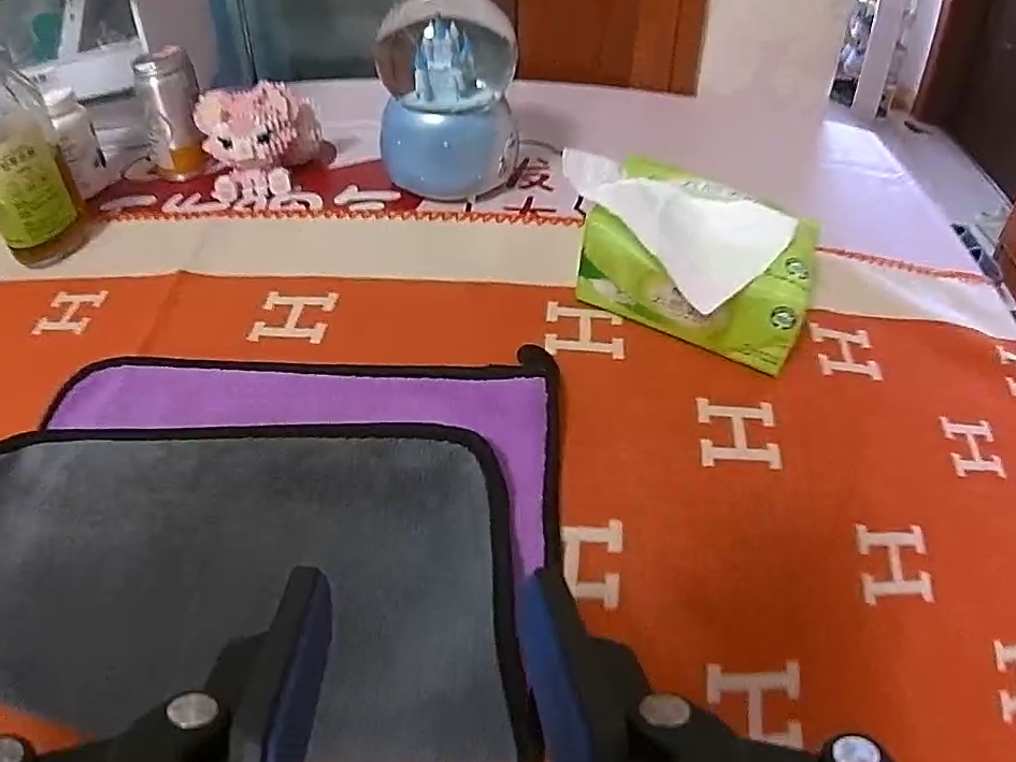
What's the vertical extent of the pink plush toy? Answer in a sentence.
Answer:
It's 7.8cm tall.
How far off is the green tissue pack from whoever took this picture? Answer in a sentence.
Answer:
It's about 32.0cm away.
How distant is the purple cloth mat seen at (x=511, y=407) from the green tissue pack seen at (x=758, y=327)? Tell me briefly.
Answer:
Estimated: 14.3cm.
